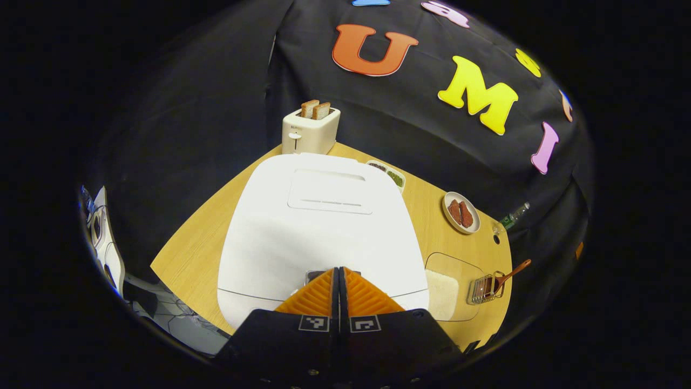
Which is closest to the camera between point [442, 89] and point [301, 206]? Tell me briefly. Should be point [301, 206].
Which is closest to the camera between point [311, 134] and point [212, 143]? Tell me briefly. Should be point [311, 134].
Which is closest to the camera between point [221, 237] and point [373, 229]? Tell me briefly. Should be point [373, 229].
